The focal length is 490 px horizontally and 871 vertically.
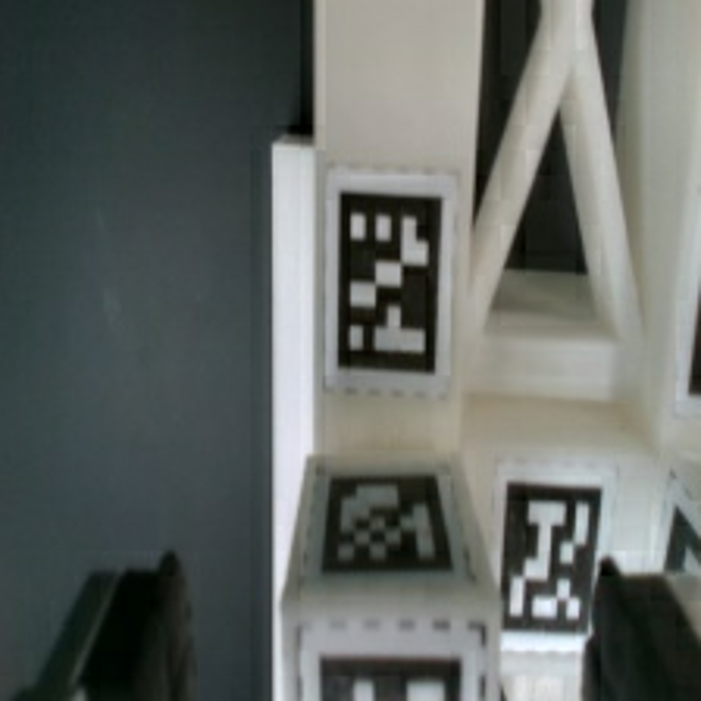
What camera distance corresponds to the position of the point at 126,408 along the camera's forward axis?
210 mm

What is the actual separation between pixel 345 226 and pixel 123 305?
141 millimetres

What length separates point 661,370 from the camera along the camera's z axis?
4.09 inches

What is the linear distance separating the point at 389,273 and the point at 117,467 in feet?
0.538

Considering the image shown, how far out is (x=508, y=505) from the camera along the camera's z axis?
4.17 inches

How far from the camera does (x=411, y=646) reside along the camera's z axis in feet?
0.231

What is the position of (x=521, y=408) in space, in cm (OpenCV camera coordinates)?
(3.6, 0.8, 10.9)

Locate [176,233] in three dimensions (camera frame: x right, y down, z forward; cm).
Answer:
(-7.1, -2.5, 19.7)

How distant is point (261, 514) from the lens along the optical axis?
217 millimetres

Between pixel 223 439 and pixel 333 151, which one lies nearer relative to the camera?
pixel 333 151

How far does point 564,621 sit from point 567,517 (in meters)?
0.014

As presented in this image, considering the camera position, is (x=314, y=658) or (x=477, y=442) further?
(x=477, y=442)

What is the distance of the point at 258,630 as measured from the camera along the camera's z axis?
226 mm

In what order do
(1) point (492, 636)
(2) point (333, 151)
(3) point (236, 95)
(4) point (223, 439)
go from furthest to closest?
1. (4) point (223, 439)
2. (3) point (236, 95)
3. (2) point (333, 151)
4. (1) point (492, 636)

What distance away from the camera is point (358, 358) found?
10.1cm

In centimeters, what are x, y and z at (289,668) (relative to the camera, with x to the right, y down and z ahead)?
(-1.0, 2.6, 7.2)

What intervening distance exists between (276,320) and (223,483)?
66mm

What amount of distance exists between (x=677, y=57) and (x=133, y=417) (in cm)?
20.0

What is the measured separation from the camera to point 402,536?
0.266 feet

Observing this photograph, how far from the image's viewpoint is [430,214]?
96 millimetres

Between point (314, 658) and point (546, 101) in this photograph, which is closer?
point (314, 658)

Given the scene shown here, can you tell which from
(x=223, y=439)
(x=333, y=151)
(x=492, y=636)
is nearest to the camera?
(x=492, y=636)
